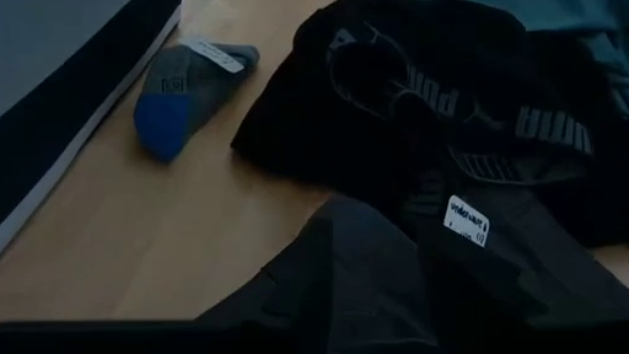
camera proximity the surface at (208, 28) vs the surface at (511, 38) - The surface at (511, 38)
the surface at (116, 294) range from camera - 23.1 cm
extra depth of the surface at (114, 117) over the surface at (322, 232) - 21.7 cm
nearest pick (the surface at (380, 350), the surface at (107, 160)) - The surface at (380, 350)
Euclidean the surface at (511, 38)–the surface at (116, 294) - 30.8 cm
